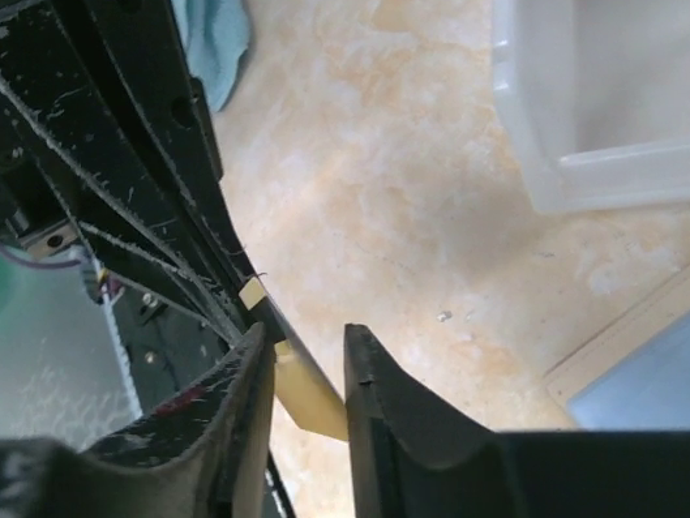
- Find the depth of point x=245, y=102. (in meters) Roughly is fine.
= 0.45
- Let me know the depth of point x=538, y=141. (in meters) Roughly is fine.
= 0.24
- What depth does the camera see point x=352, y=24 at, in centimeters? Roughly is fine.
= 39
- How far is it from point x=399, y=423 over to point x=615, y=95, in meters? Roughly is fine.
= 0.25
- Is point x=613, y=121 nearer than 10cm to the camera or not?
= No.
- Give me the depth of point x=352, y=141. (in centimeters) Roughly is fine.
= 38
